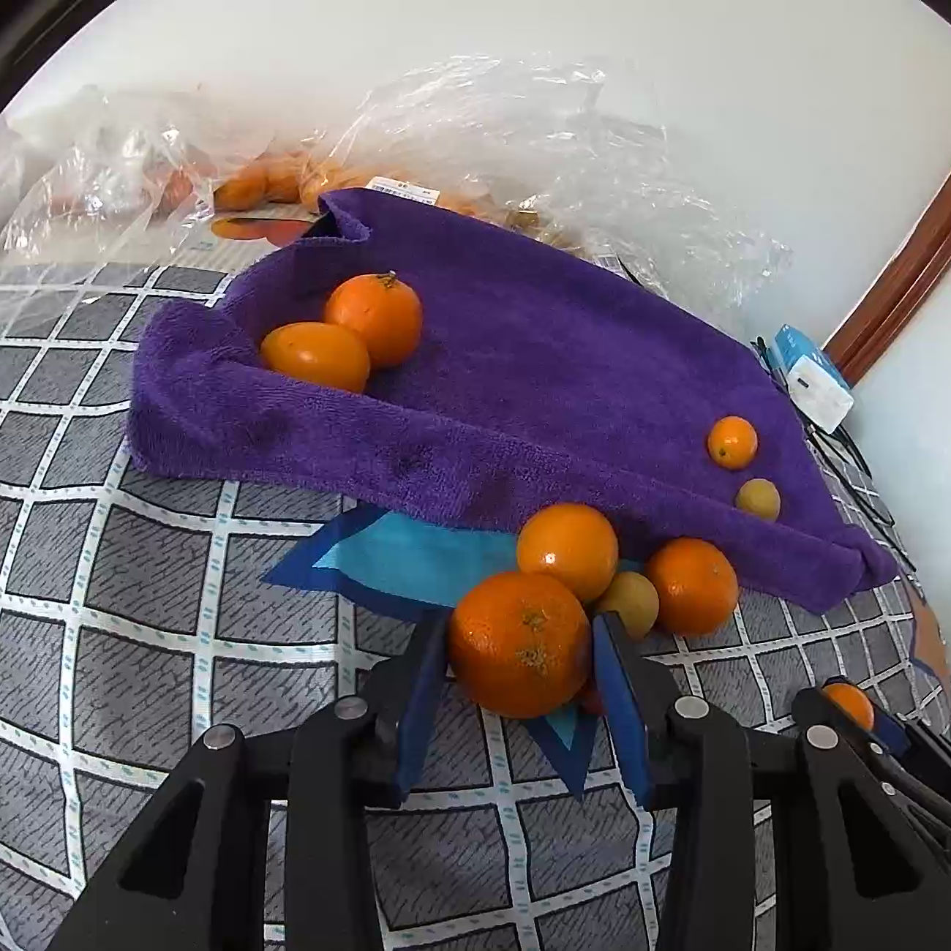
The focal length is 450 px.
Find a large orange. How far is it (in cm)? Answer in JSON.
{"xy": [520, 638], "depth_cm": 10.8}
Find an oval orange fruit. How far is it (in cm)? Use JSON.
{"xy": [313, 351], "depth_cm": 13.4}
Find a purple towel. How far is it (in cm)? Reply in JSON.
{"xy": [553, 381], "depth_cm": 22.4}
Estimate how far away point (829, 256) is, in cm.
42.7
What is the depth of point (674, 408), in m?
0.266
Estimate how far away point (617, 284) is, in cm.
28.7
